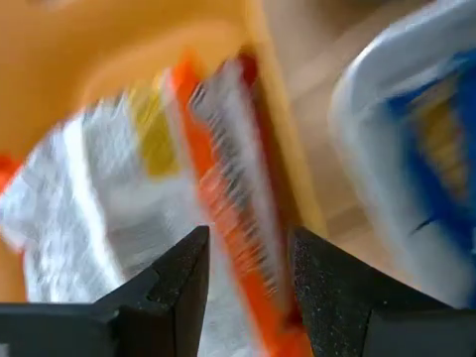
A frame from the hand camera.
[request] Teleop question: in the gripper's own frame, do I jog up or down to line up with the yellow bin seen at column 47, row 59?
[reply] up
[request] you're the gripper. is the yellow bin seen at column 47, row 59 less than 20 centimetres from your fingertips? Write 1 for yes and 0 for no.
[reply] 1
